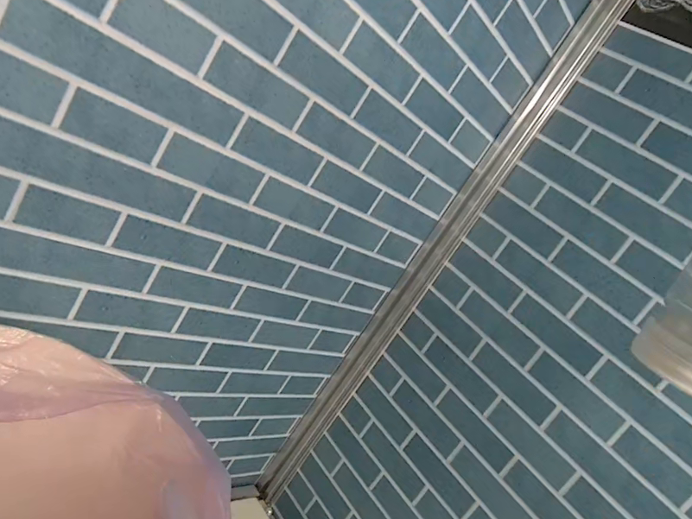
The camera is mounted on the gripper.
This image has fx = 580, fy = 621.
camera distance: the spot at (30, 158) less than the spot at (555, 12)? Yes
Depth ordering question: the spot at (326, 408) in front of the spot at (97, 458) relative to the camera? No
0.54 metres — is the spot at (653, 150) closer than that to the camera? No
